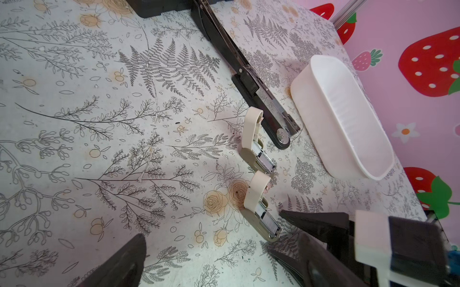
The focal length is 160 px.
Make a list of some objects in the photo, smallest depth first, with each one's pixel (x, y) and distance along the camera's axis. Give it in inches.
small beige stapler: [255, 211], 7.9 in
small beige stapler: [252, 152], 9.0 in
white plastic container: [378, 174], 11.5 in
long black stapler: [279, 125], 11.5 in

